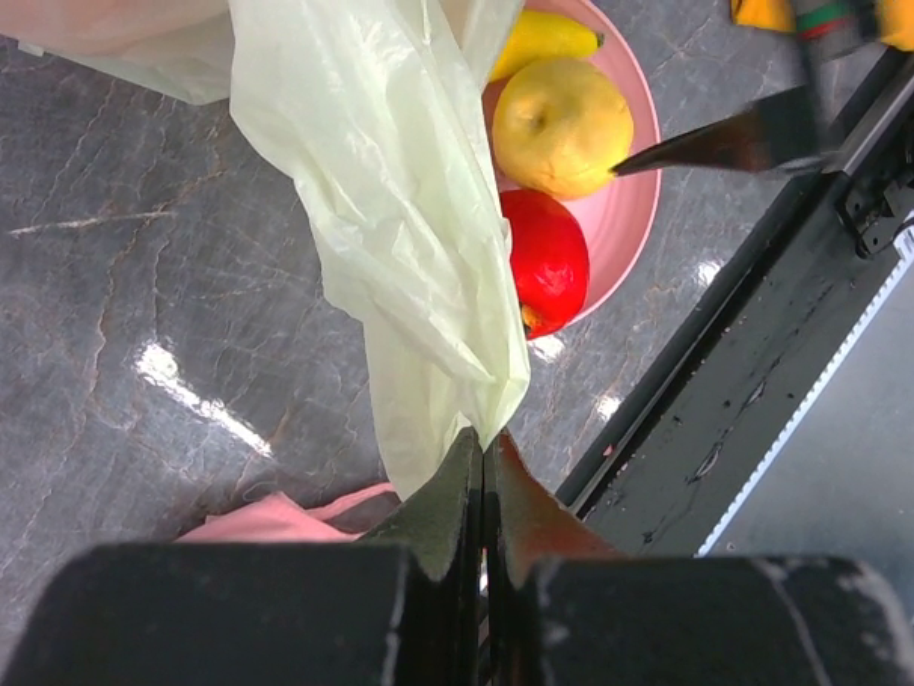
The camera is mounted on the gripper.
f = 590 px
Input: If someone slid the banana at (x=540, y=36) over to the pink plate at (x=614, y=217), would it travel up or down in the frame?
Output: Down.
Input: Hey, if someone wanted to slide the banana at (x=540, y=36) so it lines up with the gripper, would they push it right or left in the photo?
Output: Left.
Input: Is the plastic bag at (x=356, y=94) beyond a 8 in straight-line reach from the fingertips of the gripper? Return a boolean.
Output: False
